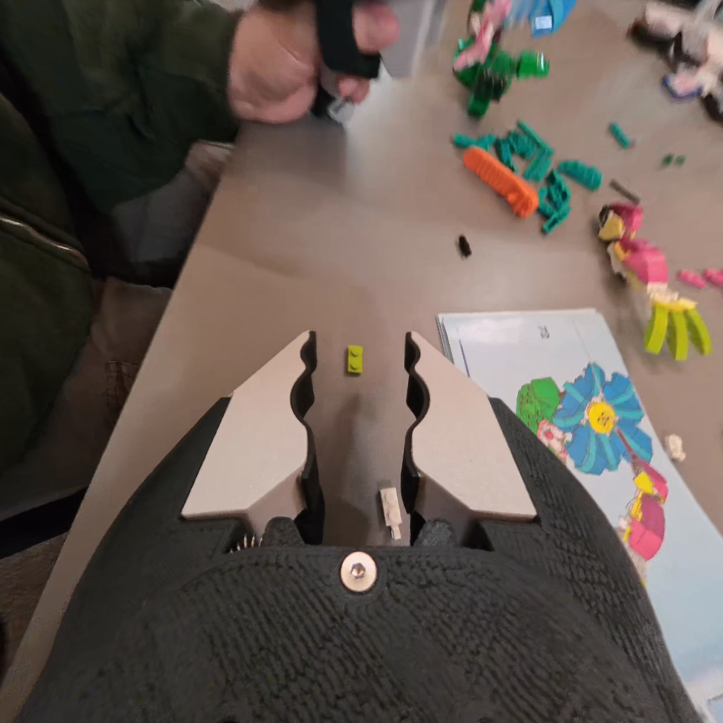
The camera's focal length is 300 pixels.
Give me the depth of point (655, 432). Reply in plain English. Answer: Looks like 7.7 inches.
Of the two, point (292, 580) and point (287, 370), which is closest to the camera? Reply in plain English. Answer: The nearer one is point (292, 580).
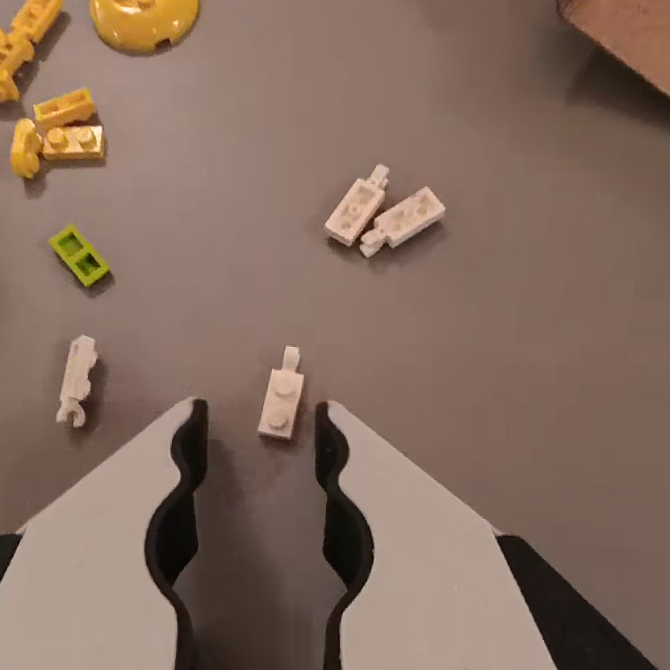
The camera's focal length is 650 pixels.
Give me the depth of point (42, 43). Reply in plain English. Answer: Looks like 8.0 inches.
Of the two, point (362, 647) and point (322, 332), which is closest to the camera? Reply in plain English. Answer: The nearer one is point (362, 647).
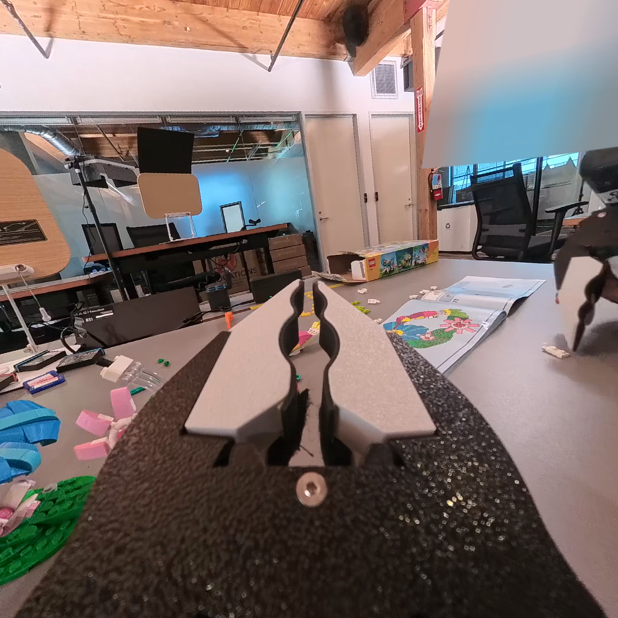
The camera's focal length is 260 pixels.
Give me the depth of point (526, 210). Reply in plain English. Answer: Looks like 66.8 inches.
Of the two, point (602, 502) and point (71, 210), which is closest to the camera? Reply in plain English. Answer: The nearer one is point (602, 502).
